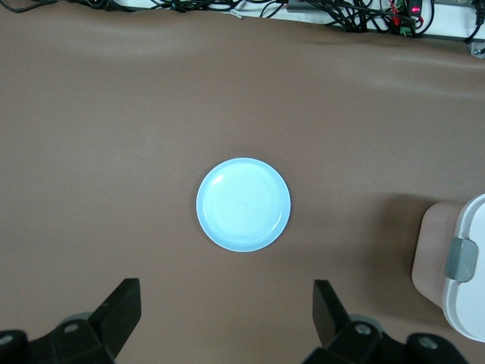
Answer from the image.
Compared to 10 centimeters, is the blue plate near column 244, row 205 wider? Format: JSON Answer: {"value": true}
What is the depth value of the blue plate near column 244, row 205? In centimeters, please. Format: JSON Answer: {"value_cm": 59.4}
